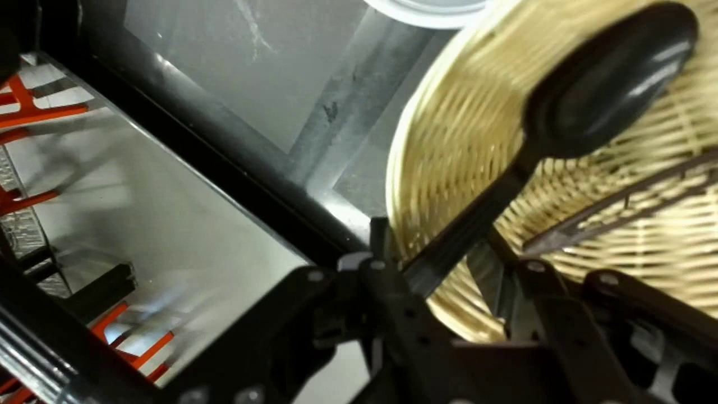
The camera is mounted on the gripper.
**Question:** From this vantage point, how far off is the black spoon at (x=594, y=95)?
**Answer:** Looks like 14.5 cm.

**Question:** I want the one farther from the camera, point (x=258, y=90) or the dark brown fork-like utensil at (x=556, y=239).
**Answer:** Point (x=258, y=90) is the more distant one.

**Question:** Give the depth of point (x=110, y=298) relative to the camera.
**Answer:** Point (x=110, y=298) sits about 175.2 cm away.

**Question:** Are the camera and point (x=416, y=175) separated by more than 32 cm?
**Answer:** No.

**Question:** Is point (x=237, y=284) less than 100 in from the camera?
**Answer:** Yes.

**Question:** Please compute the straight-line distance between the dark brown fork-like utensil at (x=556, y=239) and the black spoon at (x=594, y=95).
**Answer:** approx 6.5 cm

